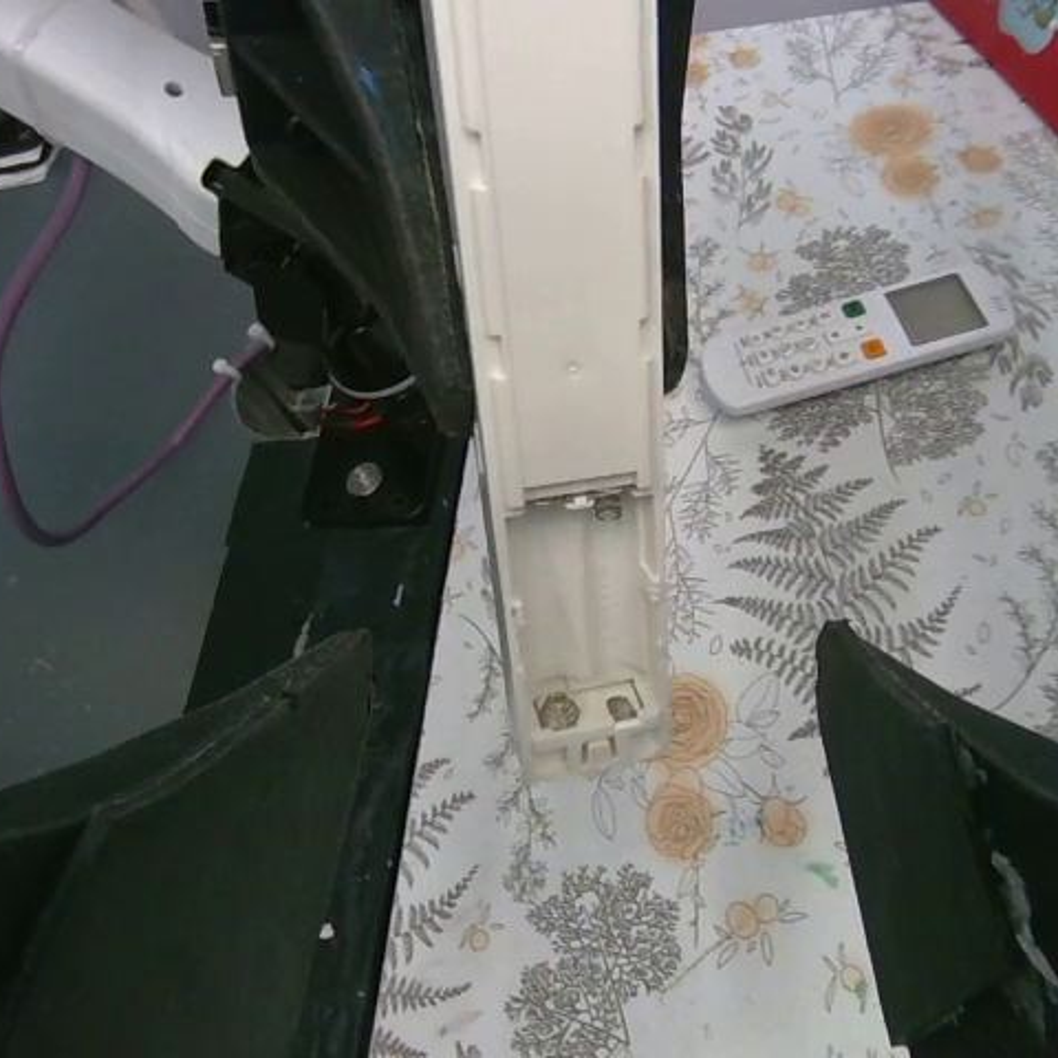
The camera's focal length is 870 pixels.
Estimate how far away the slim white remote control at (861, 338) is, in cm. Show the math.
Actual size ~ 14.8 cm
Endpoints: (703, 384), (1008, 297)
Size in the image = sqrt((1008 - 703)**2 + (384 - 297)**2) = 317 px
Depth = focal length * actual size / size in the image = 870 * 14.8 / 317 = 40.6 cm
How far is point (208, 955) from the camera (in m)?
0.09
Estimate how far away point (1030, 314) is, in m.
0.42
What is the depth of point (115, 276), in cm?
57.9
